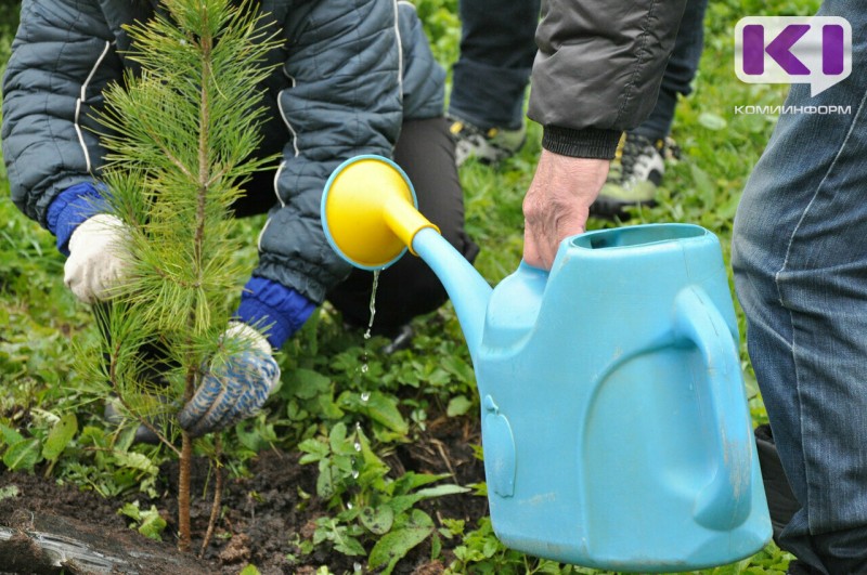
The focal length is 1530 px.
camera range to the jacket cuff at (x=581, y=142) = 1.63 meters
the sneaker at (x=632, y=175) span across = 0.10 meters
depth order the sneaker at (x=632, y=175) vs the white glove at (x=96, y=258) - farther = The sneaker
